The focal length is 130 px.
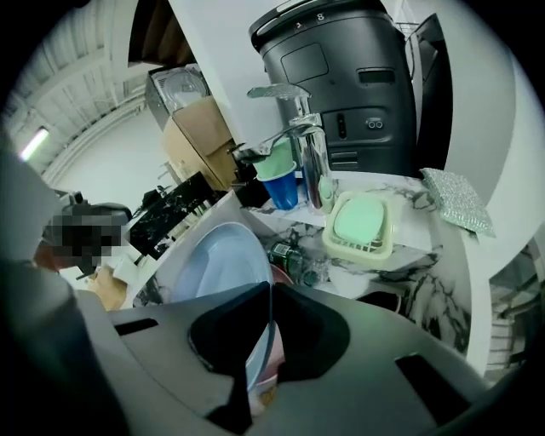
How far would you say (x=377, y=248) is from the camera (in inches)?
4.72

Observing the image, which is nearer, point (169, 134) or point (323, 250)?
point (323, 250)

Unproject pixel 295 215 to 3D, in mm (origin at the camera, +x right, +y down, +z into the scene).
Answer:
(41, -8, 233)

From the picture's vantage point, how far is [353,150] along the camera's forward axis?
400 mm

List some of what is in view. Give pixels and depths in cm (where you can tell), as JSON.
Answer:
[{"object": "black machine", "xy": [349, 77]}, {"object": "sink floor", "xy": [322, 263], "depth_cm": 25.9}, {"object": "green bar", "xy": [362, 226], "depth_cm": 14.1}, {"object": "chrome faucet", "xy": [306, 163], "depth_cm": 16.6}]

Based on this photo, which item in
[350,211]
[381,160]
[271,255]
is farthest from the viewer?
[381,160]

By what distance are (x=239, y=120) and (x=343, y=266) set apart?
69.7cm

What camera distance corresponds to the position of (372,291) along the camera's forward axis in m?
0.189

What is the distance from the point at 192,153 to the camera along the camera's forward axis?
541 millimetres

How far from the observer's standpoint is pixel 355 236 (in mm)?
138

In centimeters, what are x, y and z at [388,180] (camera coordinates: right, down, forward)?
(18.4, -6.1, 16.0)

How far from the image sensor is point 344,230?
0.492 feet

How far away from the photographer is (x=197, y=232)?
24.8 centimetres

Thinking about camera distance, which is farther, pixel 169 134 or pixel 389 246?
pixel 169 134

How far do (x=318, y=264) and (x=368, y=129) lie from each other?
1.533 ft

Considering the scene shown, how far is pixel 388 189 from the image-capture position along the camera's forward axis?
15.7cm

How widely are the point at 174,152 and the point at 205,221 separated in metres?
0.728

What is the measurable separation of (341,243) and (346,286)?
0.466 ft
